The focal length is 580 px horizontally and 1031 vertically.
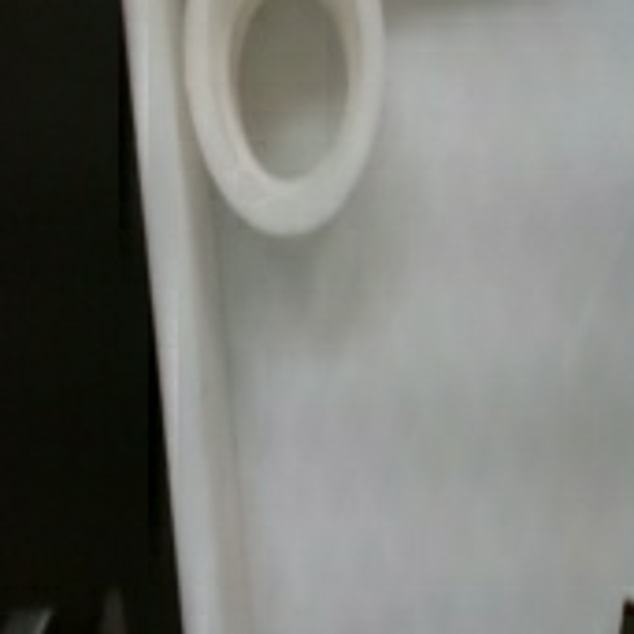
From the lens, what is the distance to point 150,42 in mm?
102

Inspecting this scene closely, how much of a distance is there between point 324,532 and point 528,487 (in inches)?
1.78

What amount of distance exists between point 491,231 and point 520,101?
0.053 feet

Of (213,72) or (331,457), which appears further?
(331,457)

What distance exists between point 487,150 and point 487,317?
20 mm

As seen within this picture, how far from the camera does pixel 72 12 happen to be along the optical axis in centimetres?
12.5

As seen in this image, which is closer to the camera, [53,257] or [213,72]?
[213,72]

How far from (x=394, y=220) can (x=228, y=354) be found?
3.9 centimetres

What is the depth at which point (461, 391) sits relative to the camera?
0.414 ft

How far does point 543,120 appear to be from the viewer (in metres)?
0.123

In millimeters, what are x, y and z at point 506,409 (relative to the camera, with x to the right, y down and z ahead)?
(41, 11, 126)

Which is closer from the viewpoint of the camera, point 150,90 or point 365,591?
point 150,90

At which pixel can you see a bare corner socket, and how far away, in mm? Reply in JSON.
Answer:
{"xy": [283, 83], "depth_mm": 124}

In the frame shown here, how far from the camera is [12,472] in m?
0.130

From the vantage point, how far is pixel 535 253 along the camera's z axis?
0.125 meters

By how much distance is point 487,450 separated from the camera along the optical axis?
12.7 cm

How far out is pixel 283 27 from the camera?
12.3 cm

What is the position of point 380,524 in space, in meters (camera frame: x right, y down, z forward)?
(0.014, 0.026, 0.128)
